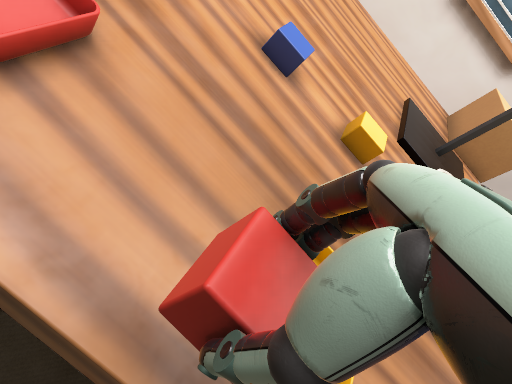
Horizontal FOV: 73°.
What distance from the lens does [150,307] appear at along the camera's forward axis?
0.691ft

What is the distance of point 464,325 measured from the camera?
5.6cm

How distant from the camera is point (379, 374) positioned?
1.031 ft

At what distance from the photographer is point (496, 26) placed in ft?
5.899

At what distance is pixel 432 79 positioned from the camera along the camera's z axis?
2.112 meters

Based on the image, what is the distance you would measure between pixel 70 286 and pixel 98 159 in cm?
8.6

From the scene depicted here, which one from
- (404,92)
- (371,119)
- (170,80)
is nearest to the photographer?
(170,80)

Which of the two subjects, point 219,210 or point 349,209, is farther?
point 219,210

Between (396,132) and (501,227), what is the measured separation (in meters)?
0.628

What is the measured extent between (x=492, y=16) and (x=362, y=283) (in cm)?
227.9

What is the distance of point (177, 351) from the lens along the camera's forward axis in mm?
209

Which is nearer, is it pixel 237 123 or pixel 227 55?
pixel 237 123

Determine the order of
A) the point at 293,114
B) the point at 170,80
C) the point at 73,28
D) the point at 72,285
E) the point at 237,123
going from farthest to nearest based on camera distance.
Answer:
the point at 293,114 > the point at 237,123 > the point at 170,80 > the point at 73,28 > the point at 72,285

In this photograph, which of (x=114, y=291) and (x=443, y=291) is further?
(x=114, y=291)

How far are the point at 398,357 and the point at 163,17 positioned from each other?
412 millimetres

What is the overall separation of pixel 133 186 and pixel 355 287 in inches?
7.83

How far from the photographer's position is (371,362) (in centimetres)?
7.8

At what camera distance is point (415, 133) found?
0.661m

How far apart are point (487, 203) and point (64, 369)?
93.2 centimetres

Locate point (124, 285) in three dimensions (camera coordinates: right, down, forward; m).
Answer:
(-0.078, 0.056, 0.207)

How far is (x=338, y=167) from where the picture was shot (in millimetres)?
440

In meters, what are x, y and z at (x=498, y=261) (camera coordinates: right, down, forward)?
(0.040, 0.011, 0.057)

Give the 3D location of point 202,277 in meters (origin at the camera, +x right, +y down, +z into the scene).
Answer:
(-0.019, 0.030, 0.123)
